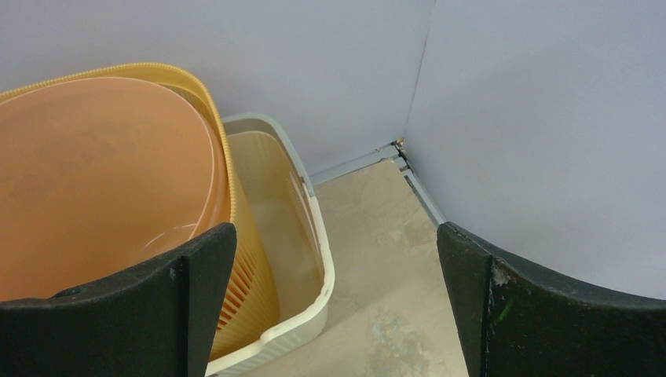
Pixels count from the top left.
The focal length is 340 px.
quick check: the point at 222,236 or the point at 57,170 closer to cam?
Looks like the point at 222,236.
Tell me which of the point at 372,50 and the orange tub at 101,180 sits nearer to the lens.
The orange tub at 101,180 is nearer the lens.
Depth of the point at 230,338 from the viewer?
About 30.6 centimetres.
Can you measure the orange tub at 101,180 to the point at 364,219?
Around 36.3 centimetres, point to point.
Say whether the point at 265,138 sits closer to the lens than the point at 302,176 does.
No.
